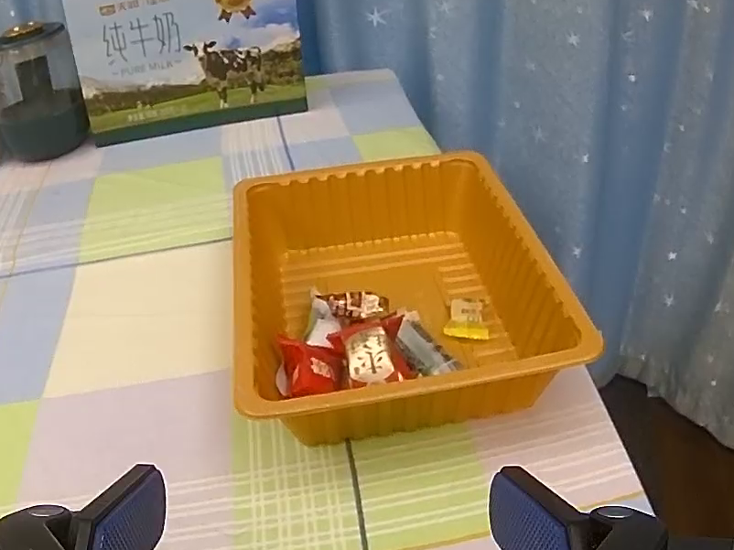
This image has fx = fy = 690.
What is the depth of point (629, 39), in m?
0.914
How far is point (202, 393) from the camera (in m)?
0.479
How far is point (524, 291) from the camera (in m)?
0.470
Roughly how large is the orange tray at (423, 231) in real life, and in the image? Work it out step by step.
Real size ≈ 21.7 cm
Edge pixels: (234, 317), (561, 275)
Size in pixels = sqrt((561 - 234)^2 + (317 - 275)^2) = 330 px
